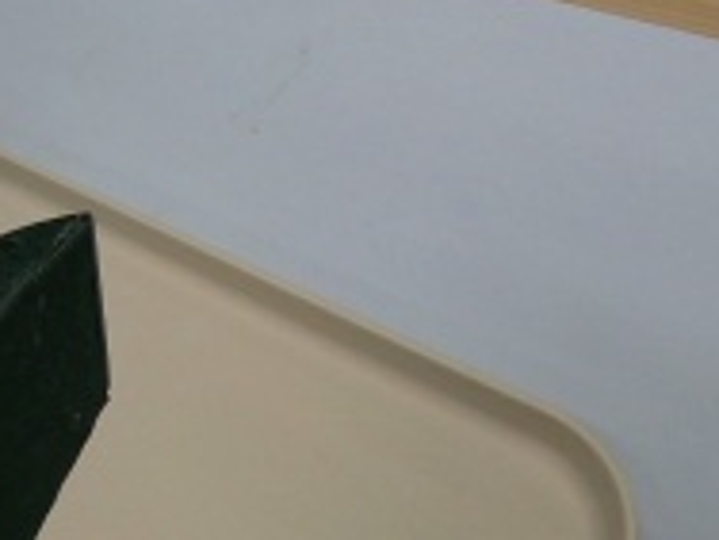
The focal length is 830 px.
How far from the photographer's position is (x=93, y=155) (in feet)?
1.101

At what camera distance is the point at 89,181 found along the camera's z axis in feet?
1.057

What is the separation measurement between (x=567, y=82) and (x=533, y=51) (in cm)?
2.8

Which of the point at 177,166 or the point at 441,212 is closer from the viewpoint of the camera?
the point at 441,212

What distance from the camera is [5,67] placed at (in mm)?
389

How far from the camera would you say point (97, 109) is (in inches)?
14.10

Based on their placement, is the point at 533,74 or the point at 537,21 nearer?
the point at 533,74

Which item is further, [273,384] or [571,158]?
[571,158]

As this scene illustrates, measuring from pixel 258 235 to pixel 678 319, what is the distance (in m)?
0.142

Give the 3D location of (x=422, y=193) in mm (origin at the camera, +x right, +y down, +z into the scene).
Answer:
(23, -28, 305)

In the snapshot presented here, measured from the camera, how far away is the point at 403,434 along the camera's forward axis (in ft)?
0.765

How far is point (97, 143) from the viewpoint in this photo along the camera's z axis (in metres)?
0.341

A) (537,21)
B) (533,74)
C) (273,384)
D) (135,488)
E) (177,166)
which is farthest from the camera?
(537,21)

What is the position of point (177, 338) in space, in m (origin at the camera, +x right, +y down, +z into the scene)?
(-0.056, 0.021, 0.263)

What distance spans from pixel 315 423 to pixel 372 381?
21 mm

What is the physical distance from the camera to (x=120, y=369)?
0.838ft

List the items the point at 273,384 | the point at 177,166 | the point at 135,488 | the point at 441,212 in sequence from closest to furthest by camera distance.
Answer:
the point at 135,488
the point at 273,384
the point at 441,212
the point at 177,166

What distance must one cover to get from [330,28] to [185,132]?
0.325 ft

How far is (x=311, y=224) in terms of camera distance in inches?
11.73

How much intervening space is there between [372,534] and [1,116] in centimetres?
25.4

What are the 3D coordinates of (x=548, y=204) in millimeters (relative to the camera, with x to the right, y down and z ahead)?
(68, -24, 298)

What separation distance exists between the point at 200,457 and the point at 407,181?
0.130m

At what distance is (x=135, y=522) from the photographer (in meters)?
0.220
